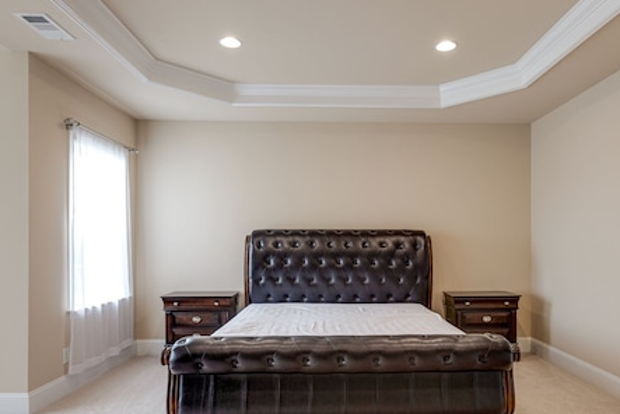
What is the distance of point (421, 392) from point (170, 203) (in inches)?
140

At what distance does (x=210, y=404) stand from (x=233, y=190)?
2.80 metres

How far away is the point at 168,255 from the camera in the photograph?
489 centimetres

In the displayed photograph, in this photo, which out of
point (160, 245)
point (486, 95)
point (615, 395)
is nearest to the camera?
point (615, 395)

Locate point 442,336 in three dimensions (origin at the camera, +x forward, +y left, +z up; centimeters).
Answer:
(249, -82, -80)

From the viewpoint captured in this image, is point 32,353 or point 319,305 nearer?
point 32,353

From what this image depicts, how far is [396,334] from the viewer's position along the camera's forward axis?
2804mm

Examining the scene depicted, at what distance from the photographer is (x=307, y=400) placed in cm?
244

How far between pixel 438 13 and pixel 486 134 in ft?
7.56

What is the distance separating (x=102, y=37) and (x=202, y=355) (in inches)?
88.7

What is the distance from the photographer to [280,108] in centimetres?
442

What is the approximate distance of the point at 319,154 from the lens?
4902 millimetres

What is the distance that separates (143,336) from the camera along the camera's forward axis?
4.82 m

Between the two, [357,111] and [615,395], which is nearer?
[615,395]

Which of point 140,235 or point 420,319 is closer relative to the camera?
point 420,319

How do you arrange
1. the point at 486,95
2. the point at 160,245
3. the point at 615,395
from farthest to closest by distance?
the point at 160,245 → the point at 486,95 → the point at 615,395

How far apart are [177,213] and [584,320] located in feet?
14.3

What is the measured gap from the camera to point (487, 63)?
3671 mm

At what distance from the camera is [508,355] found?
2388mm

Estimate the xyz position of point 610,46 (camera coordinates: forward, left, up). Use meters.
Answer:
(2.90, -2.12, 1.12)

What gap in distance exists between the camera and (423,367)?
2.39 m

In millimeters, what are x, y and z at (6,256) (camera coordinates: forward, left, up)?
(3302, 2233, -381)

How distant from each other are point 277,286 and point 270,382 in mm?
2050
